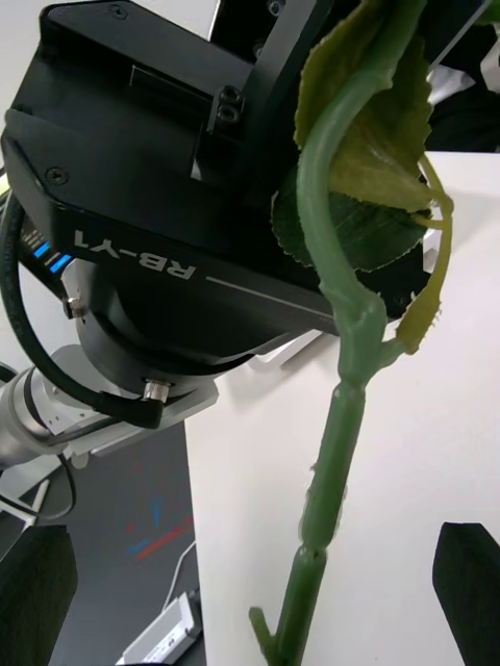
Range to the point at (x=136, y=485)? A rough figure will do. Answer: roughly 2112 mm
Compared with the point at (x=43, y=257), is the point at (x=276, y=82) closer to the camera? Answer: yes
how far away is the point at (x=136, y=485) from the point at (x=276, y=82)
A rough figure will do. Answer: roughly 2269 mm
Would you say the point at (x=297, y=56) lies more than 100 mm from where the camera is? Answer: no
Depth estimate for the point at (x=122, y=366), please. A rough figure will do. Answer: roughly 169 mm
